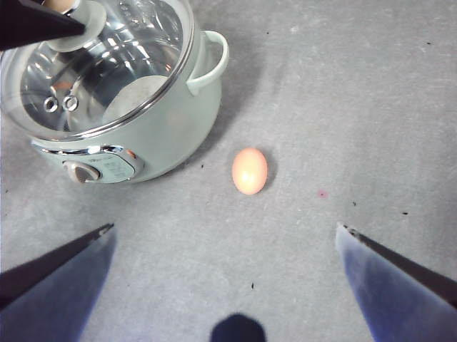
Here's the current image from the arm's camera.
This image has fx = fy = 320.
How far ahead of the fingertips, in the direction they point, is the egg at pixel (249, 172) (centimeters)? about 22.9 centimeters
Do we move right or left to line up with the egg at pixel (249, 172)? right
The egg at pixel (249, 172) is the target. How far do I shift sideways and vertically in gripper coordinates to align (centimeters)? right 1.8 centimeters, down 6.4 centimeters
